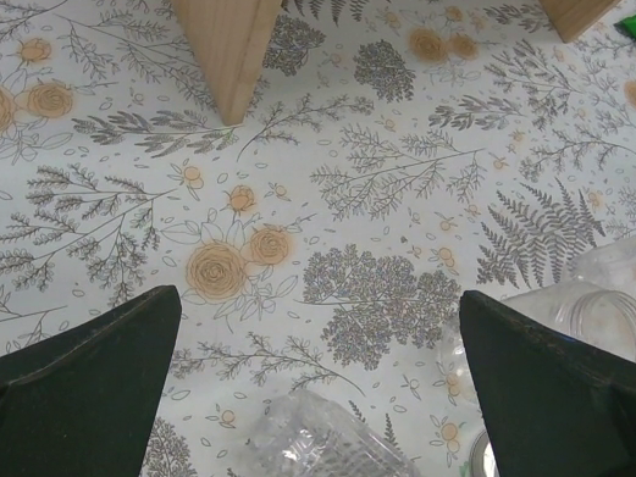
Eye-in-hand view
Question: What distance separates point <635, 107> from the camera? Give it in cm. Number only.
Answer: 50.9

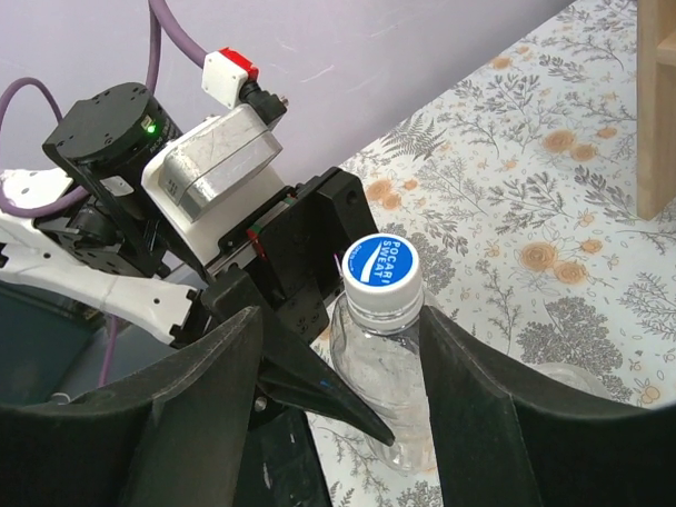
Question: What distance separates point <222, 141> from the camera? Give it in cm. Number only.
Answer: 16.5

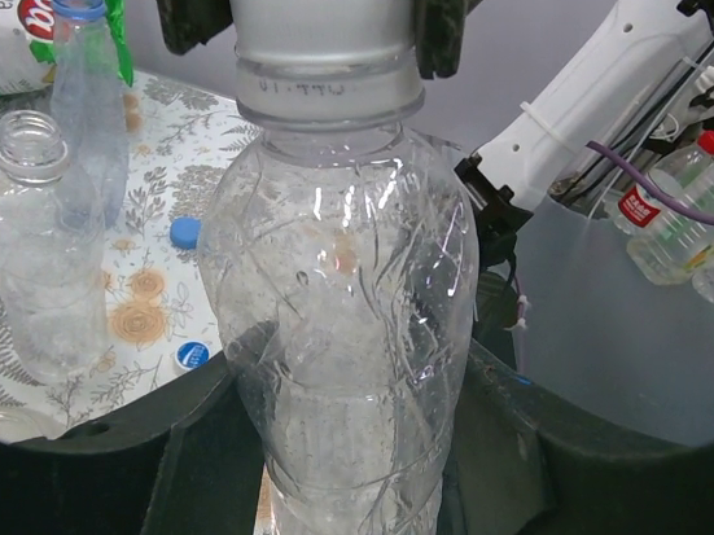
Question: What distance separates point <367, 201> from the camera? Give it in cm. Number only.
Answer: 8.4

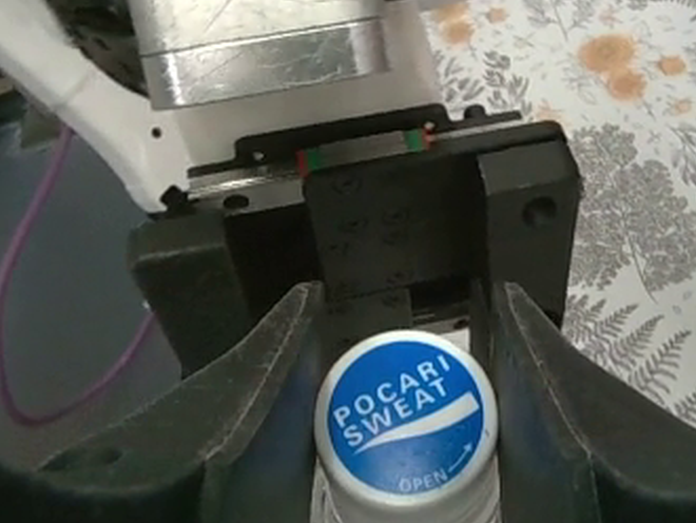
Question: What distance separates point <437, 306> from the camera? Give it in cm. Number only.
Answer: 23.1

